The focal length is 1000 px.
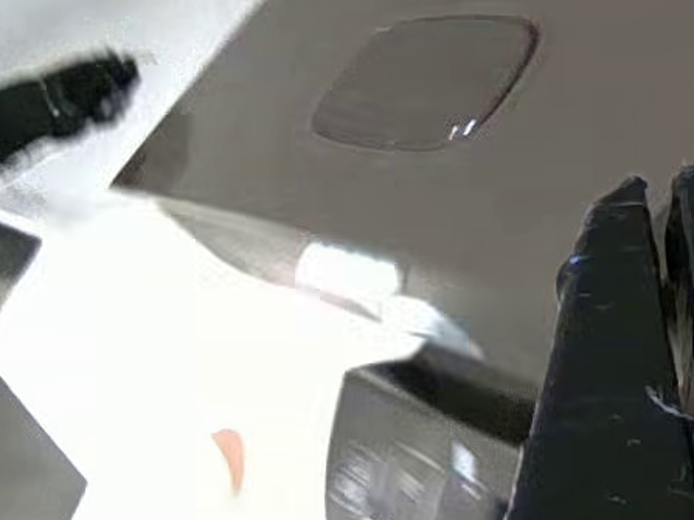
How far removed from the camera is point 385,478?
29.6 centimetres

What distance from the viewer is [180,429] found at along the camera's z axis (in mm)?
806

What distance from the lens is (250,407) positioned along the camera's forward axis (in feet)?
2.431

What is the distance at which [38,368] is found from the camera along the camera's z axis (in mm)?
1044

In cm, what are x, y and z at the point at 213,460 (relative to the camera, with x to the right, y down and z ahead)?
(-8.9, 14.2, 75.4)

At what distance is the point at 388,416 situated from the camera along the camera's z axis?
0.991 feet

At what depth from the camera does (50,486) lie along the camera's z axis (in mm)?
1298

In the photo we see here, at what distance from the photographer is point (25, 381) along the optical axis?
1.064 m

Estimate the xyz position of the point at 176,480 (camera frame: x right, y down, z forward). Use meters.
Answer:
(-0.118, 0.161, 0.783)

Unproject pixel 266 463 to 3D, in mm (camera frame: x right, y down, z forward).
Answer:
(-50, 136, 702)

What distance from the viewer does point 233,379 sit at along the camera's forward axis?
774 mm

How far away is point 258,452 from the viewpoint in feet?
2.345
